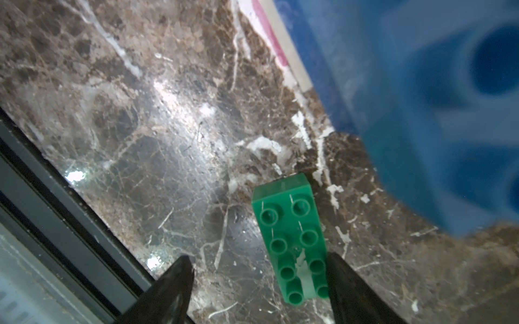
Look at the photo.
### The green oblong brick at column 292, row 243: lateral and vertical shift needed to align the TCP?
right 17 mm; up 9 mm

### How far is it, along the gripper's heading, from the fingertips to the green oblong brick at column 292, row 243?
5 mm

